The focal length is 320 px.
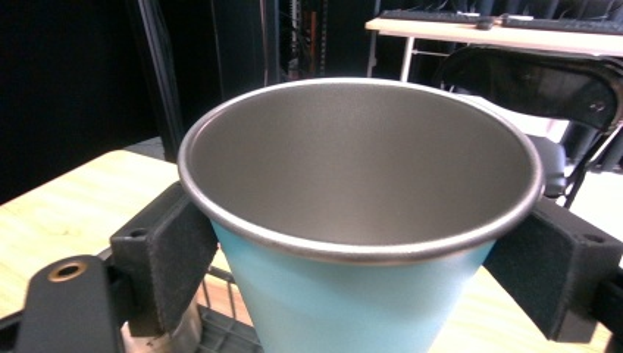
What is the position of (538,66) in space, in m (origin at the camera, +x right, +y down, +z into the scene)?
(0.542, -0.260, 0.754)

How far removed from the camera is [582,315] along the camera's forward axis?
6.5cm

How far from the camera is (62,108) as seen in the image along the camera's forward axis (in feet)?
3.797

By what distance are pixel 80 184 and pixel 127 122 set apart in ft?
3.302

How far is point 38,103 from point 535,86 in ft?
4.984

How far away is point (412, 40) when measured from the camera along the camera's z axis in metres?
1.502

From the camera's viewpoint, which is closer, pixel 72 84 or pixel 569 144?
pixel 72 84

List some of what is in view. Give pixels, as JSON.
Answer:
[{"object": "blue cup", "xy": [353, 294]}]

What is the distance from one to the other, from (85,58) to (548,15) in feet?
7.013

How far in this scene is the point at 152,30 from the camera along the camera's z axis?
125.8cm

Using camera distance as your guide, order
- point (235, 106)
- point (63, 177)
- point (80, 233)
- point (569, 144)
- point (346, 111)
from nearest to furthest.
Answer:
point (235, 106) → point (346, 111) → point (80, 233) → point (63, 177) → point (569, 144)

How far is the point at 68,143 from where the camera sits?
1211 millimetres

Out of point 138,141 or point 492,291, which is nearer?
point 492,291

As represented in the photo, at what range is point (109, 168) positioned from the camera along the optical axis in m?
0.571

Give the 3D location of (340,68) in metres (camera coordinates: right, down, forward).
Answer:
(0.178, -0.658, 1.950)

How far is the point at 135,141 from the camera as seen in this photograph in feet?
4.831

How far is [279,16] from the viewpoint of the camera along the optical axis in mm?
1961
